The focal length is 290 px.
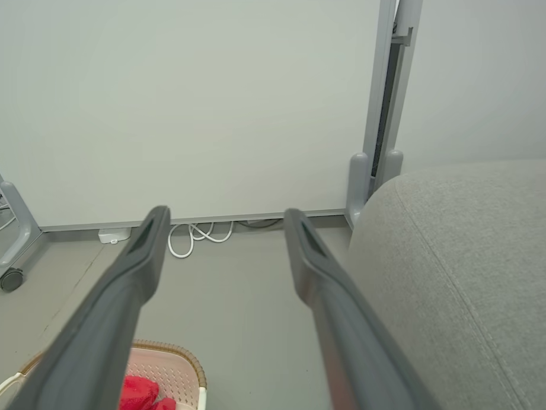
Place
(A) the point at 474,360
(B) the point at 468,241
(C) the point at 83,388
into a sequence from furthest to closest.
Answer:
(B) the point at 468,241, (A) the point at 474,360, (C) the point at 83,388

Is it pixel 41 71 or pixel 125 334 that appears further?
pixel 41 71

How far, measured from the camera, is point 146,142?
0.675 meters

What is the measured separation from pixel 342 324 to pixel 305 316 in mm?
618

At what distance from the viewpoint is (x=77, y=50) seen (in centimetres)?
54.7

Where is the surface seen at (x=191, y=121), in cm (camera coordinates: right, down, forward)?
(-19.1, -19.5, 65.6)

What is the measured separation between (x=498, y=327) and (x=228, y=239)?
686mm

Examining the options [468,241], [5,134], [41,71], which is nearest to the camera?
[468,241]

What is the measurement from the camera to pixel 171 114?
644 millimetres

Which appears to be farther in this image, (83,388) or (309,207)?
(309,207)

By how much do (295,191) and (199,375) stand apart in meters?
0.510

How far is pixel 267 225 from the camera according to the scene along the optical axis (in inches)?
35.48

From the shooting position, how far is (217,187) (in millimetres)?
763

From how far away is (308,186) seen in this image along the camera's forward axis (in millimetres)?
780

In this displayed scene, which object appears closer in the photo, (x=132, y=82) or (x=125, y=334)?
(x=125, y=334)

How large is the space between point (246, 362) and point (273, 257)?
0.291 m

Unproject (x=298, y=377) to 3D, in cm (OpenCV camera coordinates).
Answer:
(4.6, 31.7, 54.0)

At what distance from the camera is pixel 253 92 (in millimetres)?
633

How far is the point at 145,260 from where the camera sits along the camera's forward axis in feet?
0.256

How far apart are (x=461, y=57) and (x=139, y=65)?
66.5 cm

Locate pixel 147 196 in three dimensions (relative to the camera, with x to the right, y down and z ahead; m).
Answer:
(-0.348, -0.023, 0.764)

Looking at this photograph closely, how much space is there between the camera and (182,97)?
2.043 feet

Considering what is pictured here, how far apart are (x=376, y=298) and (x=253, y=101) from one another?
1.532 feet
